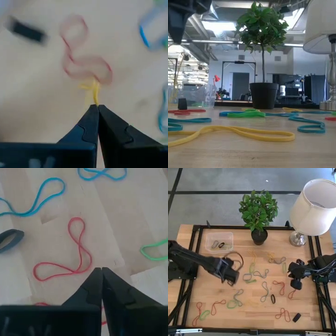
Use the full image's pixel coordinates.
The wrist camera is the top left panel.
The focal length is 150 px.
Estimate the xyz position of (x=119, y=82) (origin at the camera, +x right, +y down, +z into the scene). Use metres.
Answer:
(0.058, -0.002, 0.251)

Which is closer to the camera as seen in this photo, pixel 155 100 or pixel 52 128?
pixel 155 100

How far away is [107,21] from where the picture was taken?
240mm

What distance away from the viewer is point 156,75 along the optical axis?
9.66 inches

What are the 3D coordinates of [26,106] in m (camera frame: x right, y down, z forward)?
(-0.105, 0.041, 0.269)

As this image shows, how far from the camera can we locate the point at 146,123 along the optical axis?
0.843 ft

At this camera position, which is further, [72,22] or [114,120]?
[72,22]

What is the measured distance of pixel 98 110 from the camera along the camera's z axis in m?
0.094

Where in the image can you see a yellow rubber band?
(93, 91)

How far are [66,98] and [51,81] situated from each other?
0.039 metres

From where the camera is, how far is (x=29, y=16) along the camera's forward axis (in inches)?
9.73

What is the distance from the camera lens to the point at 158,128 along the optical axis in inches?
10.11

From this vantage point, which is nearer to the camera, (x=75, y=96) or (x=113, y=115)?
(x=113, y=115)

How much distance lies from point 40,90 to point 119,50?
15.0 cm

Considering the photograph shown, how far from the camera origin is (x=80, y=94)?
0.259 m

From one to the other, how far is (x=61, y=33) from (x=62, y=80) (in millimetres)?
76

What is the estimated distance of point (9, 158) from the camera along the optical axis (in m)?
0.035

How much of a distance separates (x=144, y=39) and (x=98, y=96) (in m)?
0.116
